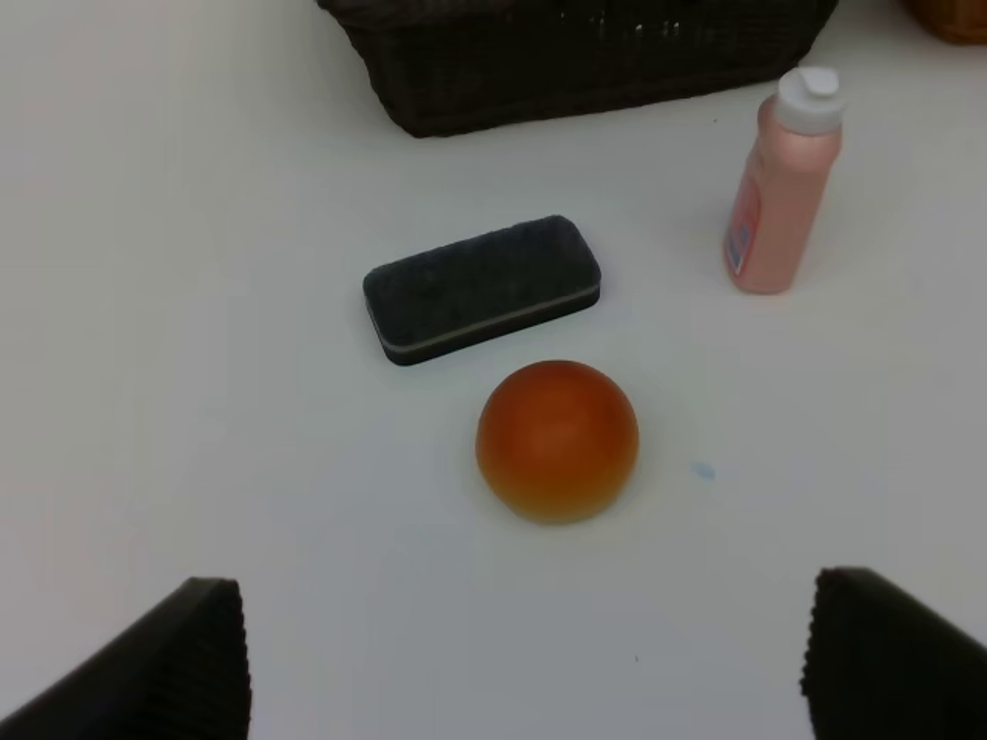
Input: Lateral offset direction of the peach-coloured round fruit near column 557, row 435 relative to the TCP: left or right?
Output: right
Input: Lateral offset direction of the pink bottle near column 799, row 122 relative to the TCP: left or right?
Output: right
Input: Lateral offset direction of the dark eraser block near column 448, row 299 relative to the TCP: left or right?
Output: left
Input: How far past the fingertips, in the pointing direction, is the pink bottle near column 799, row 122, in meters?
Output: 0.289 meters
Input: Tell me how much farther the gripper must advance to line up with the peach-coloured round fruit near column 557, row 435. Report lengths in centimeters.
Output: 22.9 centimeters
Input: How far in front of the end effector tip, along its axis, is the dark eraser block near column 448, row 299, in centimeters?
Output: 32.1 centimeters
